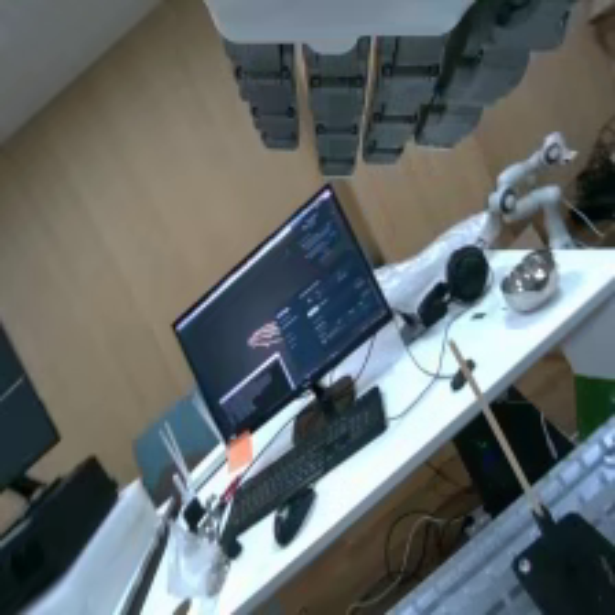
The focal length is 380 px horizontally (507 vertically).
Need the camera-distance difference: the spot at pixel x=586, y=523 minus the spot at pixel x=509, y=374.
-0.36 m

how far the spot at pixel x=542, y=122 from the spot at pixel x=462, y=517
2.39 m

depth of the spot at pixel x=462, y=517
1.51 m

